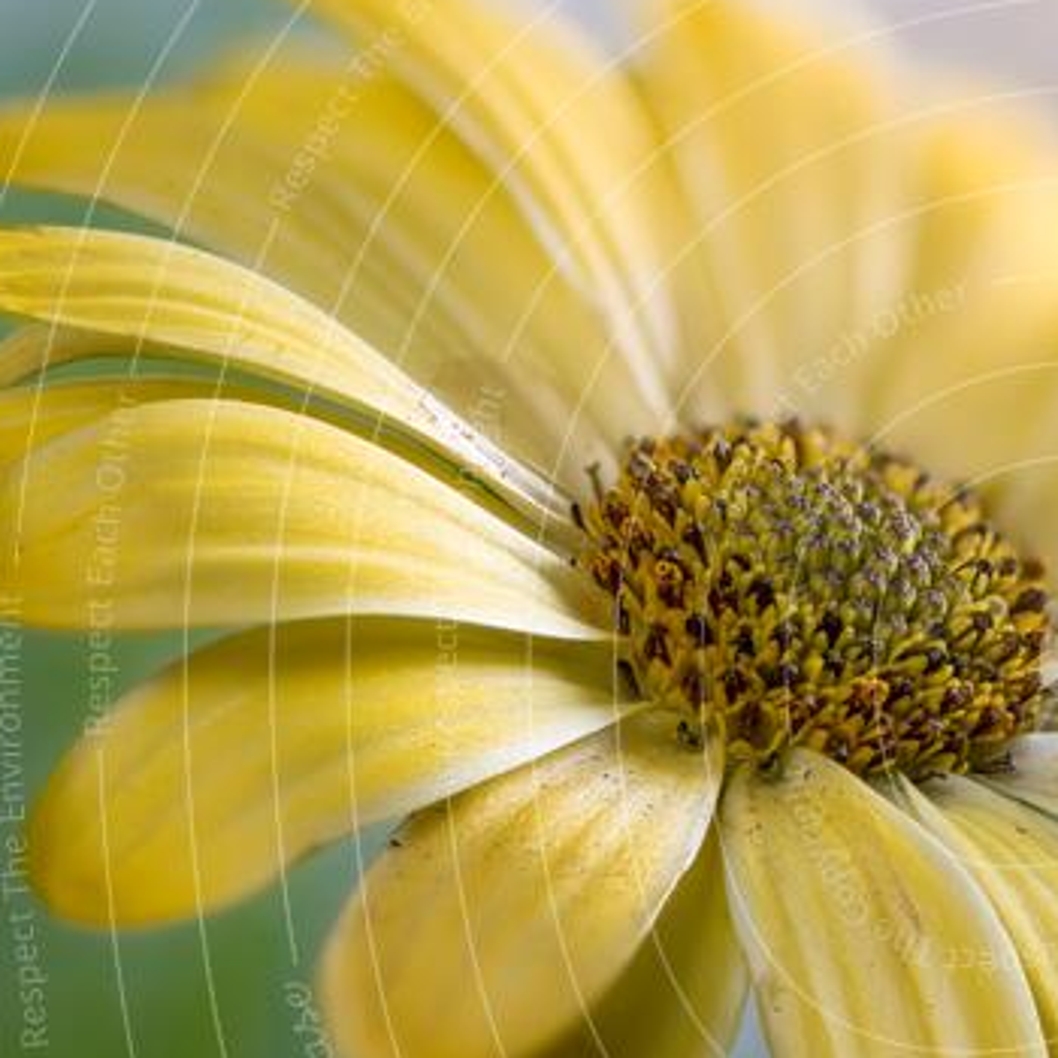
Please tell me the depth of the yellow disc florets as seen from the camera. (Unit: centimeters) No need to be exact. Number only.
11
